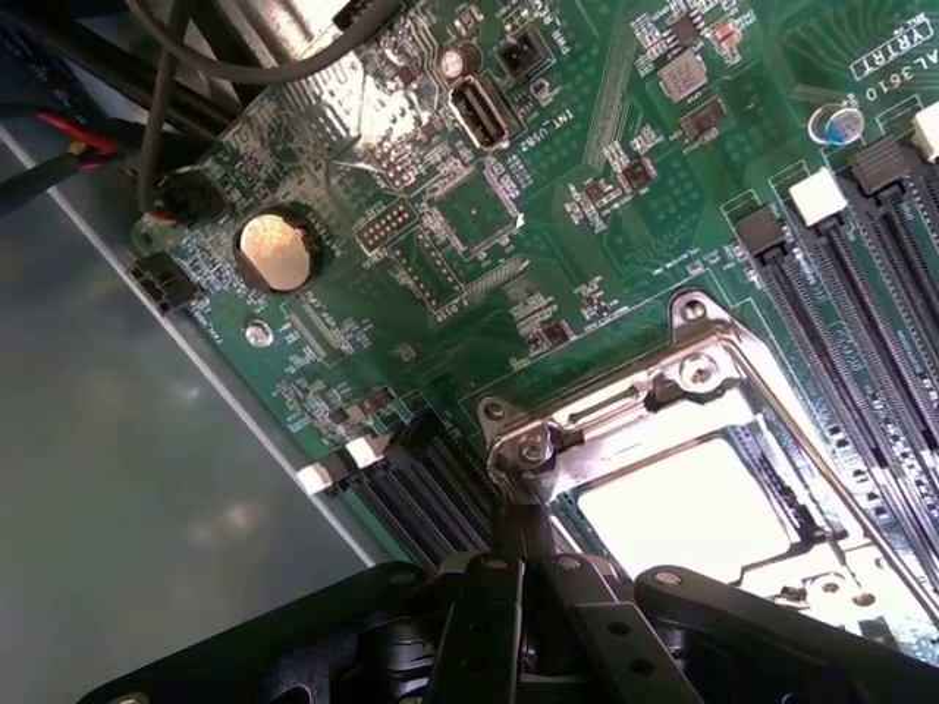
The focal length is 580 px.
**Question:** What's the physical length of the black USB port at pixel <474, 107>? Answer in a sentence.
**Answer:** It measures roughly 1.5 cm.

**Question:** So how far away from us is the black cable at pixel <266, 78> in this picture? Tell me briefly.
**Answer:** Estimated at 9.8 cm.

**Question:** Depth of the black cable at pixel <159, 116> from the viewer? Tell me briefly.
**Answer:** Roughly 11.4 cm.

